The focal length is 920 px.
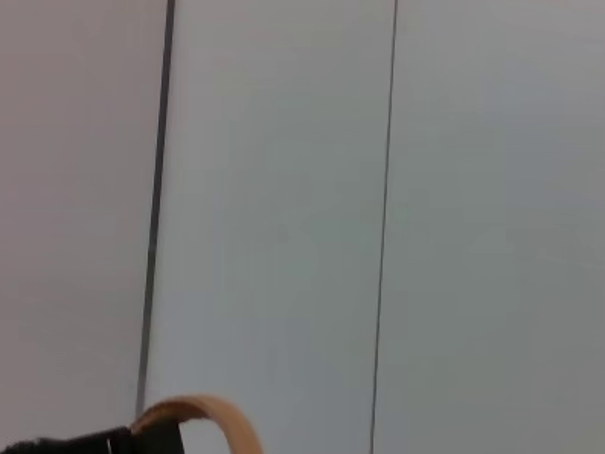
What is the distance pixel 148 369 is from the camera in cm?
93.8

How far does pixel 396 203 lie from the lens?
2.134 ft

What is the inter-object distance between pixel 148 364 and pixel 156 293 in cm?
7.4

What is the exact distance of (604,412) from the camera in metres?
0.493

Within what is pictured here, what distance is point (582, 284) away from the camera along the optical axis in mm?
514

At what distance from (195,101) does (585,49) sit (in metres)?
0.465

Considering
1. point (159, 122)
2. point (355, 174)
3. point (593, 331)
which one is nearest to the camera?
point (593, 331)

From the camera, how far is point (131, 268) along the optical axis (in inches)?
37.07

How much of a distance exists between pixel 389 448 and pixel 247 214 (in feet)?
0.882

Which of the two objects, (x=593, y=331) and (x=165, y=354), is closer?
(x=593, y=331)

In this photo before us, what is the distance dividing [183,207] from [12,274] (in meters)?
0.171

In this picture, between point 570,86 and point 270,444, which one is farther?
point 270,444

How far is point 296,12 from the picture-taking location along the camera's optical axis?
0.782m

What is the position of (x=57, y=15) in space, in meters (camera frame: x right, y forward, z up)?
(-0.234, 0.904, 0.201)

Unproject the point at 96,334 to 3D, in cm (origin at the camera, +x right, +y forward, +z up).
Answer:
(-20.4, 91.8, -10.7)

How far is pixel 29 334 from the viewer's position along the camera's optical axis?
880 mm

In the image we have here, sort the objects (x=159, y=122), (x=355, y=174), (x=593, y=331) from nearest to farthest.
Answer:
(x=593, y=331) → (x=355, y=174) → (x=159, y=122)

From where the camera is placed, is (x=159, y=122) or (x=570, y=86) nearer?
(x=570, y=86)

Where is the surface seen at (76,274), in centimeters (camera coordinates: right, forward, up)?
(-22.0, 90.8, -4.7)

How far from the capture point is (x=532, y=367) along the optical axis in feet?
1.757

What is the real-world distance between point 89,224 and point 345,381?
0.358 meters

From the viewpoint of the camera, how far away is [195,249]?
34.81 inches

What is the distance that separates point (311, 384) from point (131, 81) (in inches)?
15.75
